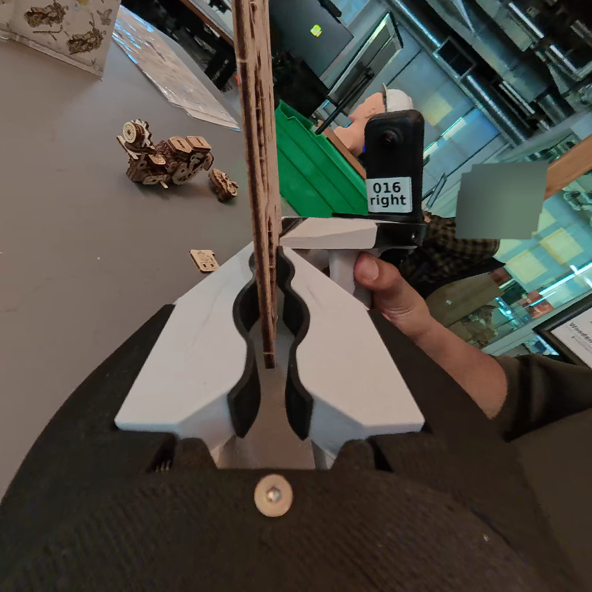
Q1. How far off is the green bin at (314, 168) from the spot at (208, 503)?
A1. 51.8 centimetres.

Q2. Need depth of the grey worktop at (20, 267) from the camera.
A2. 14.8 centimetres.

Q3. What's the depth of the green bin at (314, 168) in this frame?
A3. 50.7 centimetres.

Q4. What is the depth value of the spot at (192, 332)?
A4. 8.5 centimetres.

